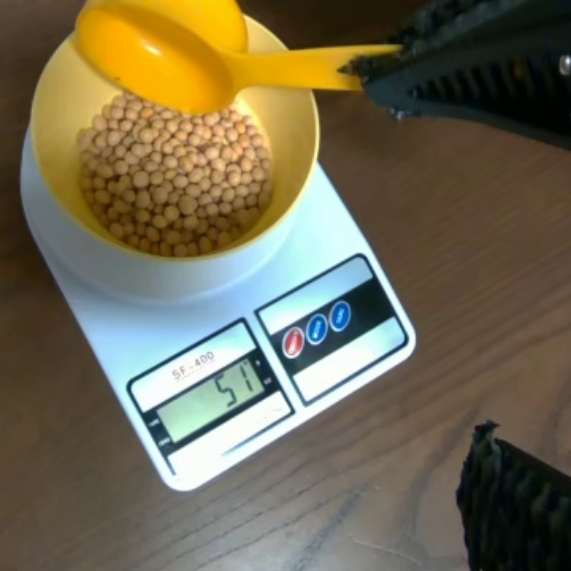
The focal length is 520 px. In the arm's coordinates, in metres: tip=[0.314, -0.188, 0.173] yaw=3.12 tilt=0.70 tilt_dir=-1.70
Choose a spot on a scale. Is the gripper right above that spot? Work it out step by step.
Scale: at (94, 324)
Spot straight below the gripper: (189, 433)
Offset right in the picture ≈ -0.047 m
Offset up in the picture ≈ 0.051 m
Picture right, in the arm's axes = (cos(yaw), sin(yaw)) = (cos(3.12), sin(3.12)) = (-1.000, 0.022)
Picture up, in the arm's axes = (-sin(yaw), cos(yaw)) = (-0.022, -1.000)
Move = offset right * picture right + offset up * picture up = -0.047 * (-1.000, 0.022) + 0.051 * (-0.022, -1.000) = (0.046, -0.052) m
New position = tip + move = (0.314, -0.188) + (0.046, -0.052) = (0.360, -0.240) m
Length of the move = sqrt(0.046^2 + (-0.052)^2) = 0.069 m
Lined up (within 0.02 m)? 0.069 >= 0.02, so no
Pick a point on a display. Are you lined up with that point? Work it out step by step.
Display: at (213, 395)
Spot straight below the gripper: (189, 433)
Offset right in the picture ≈ 0.012 m
Offset up in the picture ≈ 0.018 m
Picture right, in the arm's axes = (cos(yaw), sin(yaw)) = (cos(3.12), sin(3.12)) = (-1.000, 0.022)
Picture up, in the arm's axes = (-sin(yaw), cos(yaw)) = (-0.022, -1.000)
Move = offset right * picture right + offset up * picture up = 0.012 * (-1.000, 0.022) + 0.018 * (-0.022, -1.000) = (-0.012, -0.018) m
New position = tip + move = (0.314, -0.188) + (-0.012, -0.018) = (0.302, -0.206) m
Length of the move = sqrt((-0.012)^2 + (-0.018)^2) = 0.022 m
Lined up (within 0.02 m)? 0.022 >= 0.02, so no
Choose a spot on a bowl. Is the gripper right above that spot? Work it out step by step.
Bowl: at (298, 151)
Spot straight below the gripper: (189, 433)
Offset right in the picture ≈ 0.043 m
Offset up in the picture ≈ 0.124 m
Picture right, in the arm's axes = (cos(yaw), sin(yaw)) = (cos(3.12), sin(3.12)) = (-1.000, 0.022)
Picture up, in the arm's axes = (-sin(yaw), cos(yaw)) = (-0.022, -1.000)
Move = offset right * picture right + offset up * picture up = 0.043 * (-1.000, 0.022) + 0.124 * (-0.022, -1.000) = (-0.046, -0.123) m
New position = tip + move = (0.314, -0.188) + (-0.046, -0.123) = (0.268, -0.311) m
Length of the move = sqrt((-0.046)^2 + (-0.123)^2) = 0.131 m
Lined up (within 0.02 m)? 0.131 >= 0.02, so no
